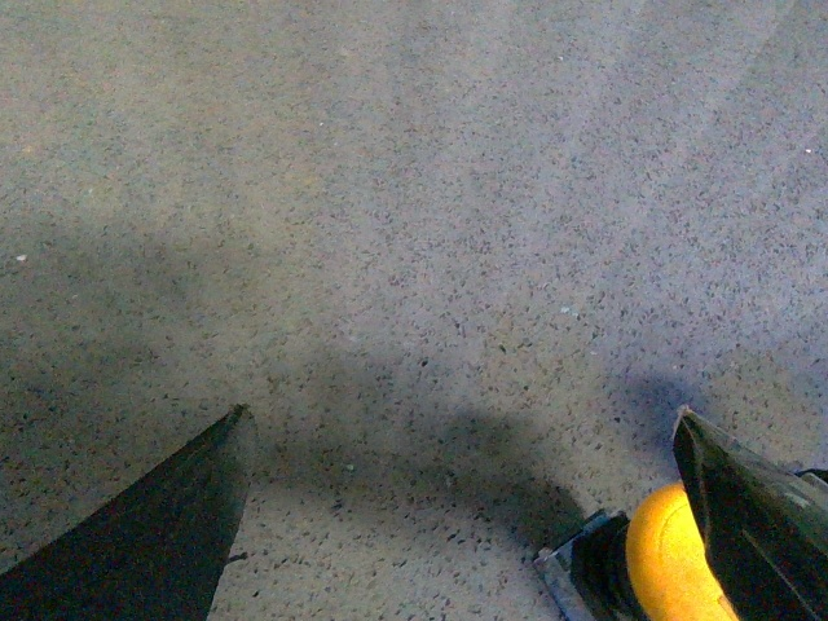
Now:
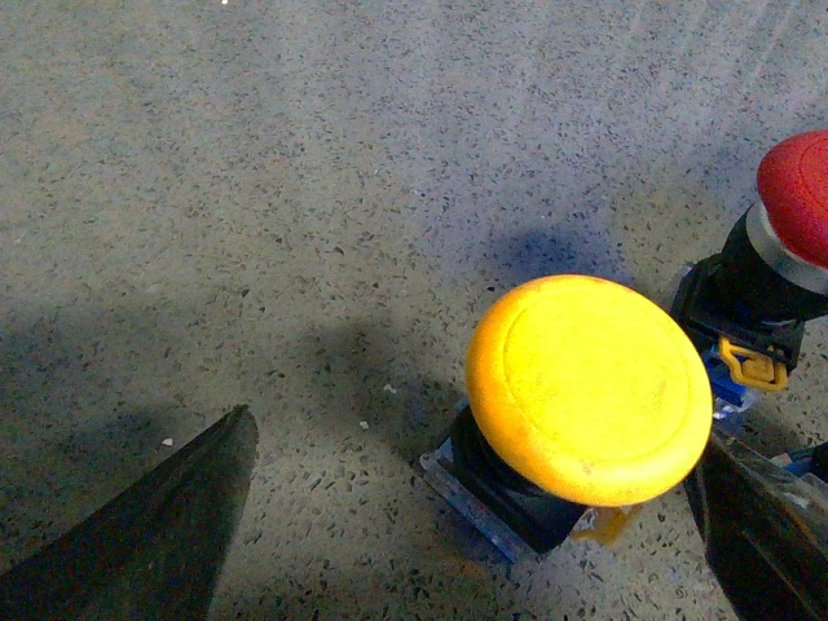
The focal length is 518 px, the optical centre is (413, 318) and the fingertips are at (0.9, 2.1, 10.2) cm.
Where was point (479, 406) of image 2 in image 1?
[636, 567]
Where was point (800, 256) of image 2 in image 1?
out of view
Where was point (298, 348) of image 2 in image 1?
[456, 423]
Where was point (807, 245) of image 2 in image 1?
out of view
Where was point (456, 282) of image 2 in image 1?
[590, 405]
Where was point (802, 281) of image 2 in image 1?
out of view
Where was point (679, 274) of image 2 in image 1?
[782, 457]
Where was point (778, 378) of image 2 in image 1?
out of view
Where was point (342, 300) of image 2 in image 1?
[497, 393]
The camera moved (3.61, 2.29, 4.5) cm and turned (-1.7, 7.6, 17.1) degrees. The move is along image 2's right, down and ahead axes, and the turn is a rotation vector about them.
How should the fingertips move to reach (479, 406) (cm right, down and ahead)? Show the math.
Match in image 1: (636, 567)
Lens distortion: small
Corrected for the turn = (636, 567) rotated by (1.7, -7.6, -17.1) degrees = (613, 474)
Disparity in x = 613 − 479 = 134 px
Pixels from centre = 613 − 413 = 200 px
Depth = (focal length × move right − pixels from centre × move ahead) ÷ disparity = (518 × 3.61 − 200 × 4.5) ÷ 134 = (1869.98 − 900) ÷ 134 = 969.98 ÷ 134 = 7.2 cm
Right of the camera = (x − centre x) × depth ÷ focal length = (479 − 413) × 7.2 ÷ 518 = 0.9 cm
Down from the camera = (y − centre y) × depth ÷ focal length = (406 − 318) × 7.2 ÷ 518 = 1.2 cm
Offset = (right, down, depth) − fingertips = (0.9, 1.2, 7.2) − (0.9, 2.1, 10.2) = (0.0, -0.9, -3.0) cm
Between the fingers? no
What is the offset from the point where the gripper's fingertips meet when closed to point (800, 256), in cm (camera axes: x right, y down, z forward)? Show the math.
Match in image 1: out of view, so can't triangulate
Depth by eye ≈ 10.7 cm
Right of the camera = (x − centre x) × depth ÷ focal length = (800 − 413) × 10.7 ÷ 518 = 8.0 cm
Down from the camera = (y − centre y) × depth ÷ focal length = (256 − 318) × 10.7 ÷ 518 = -1.3 cm
Offset = (right, down, depth) − fingertips = (8.0, -1.3, 10.7) − (0.9, 2.1, 10.2) = (7.1, -3.4, 0.5) cm
Between the fingers? no
